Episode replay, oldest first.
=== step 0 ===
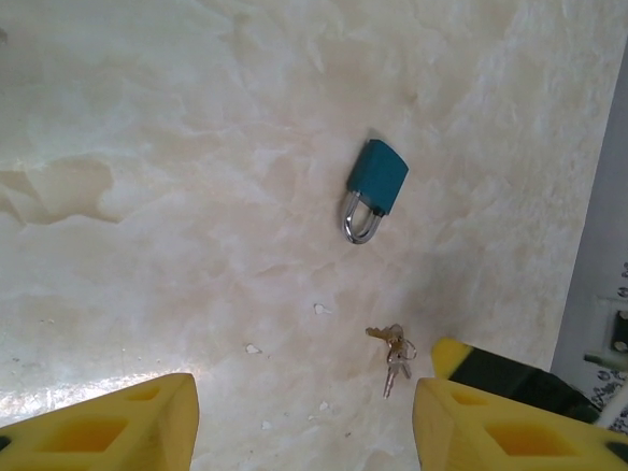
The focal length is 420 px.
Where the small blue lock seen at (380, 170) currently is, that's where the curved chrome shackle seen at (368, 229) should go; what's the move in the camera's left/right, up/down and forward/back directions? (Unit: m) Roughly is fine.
0.00m to the right, 0.04m up, 0.02m back
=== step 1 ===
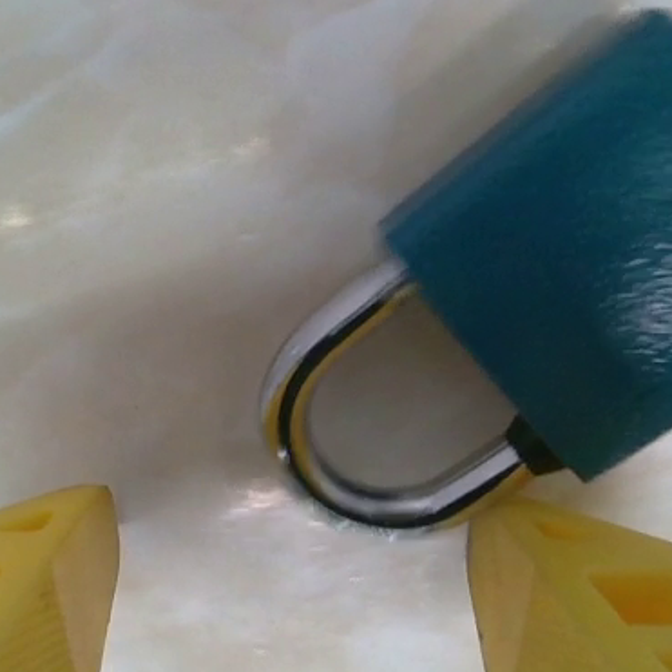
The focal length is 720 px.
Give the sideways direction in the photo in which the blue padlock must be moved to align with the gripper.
left
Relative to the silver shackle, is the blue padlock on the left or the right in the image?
right
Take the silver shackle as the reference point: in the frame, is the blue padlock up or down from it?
up
